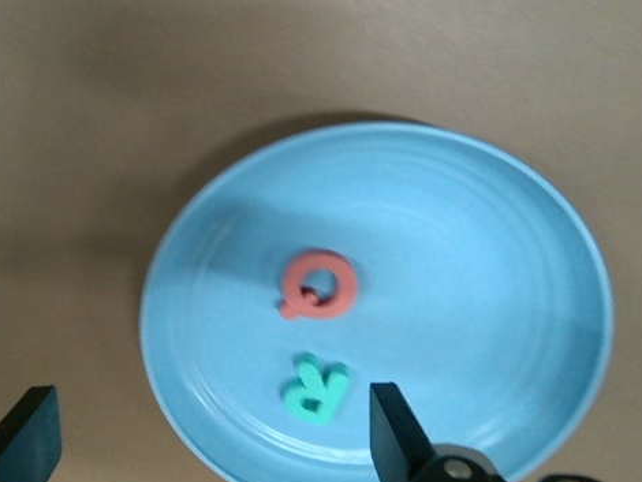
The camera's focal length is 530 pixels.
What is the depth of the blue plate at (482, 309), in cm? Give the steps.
Physical size ≈ 19.3 cm
Edge pixels: (146, 369), (602, 260)
Apparent size = √((602 - 146)² + (369 - 260)²) = 469 px
Distance = focal length × physical size / apparent size = 530 × 19.3 / 469 = 21.8 cm
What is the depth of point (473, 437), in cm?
25.0
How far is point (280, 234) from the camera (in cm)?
23.1
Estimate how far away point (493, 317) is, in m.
0.237
